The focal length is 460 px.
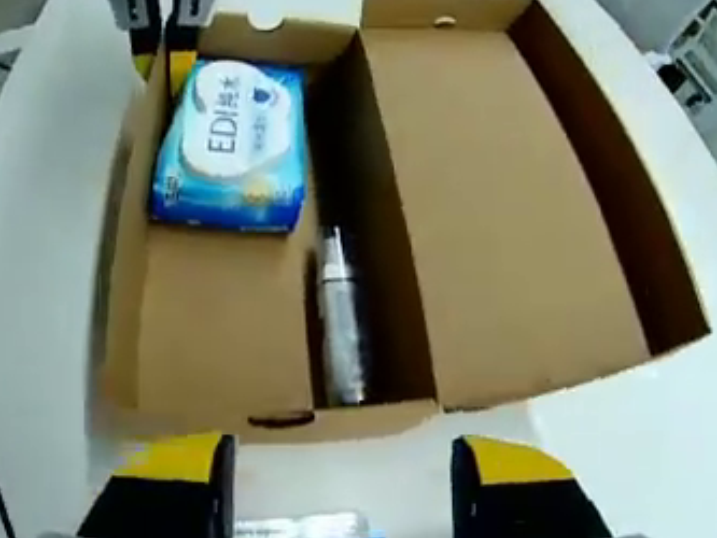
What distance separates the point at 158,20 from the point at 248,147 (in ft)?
0.392

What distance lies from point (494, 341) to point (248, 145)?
0.631ft

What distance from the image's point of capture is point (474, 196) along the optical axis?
0.263 m

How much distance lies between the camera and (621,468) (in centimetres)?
32.7

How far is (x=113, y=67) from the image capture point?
0.351 metres

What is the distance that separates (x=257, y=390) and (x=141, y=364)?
0.074 m

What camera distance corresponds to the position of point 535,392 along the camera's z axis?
214mm

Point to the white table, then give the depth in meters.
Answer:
(634, 422), 0.354 meters

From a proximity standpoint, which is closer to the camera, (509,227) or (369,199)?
(509,227)

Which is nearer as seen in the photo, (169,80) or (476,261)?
(476,261)

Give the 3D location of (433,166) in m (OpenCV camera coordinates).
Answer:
(0.047, -0.062, 0.271)

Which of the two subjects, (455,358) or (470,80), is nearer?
(455,358)

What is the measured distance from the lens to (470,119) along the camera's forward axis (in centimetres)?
29.2

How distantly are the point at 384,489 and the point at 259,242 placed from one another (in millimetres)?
190

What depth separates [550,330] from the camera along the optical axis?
230 millimetres

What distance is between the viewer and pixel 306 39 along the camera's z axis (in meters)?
0.326

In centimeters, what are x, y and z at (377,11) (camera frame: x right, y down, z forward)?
(1.8, -20.3, 31.7)

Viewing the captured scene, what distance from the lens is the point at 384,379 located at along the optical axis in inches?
10.47
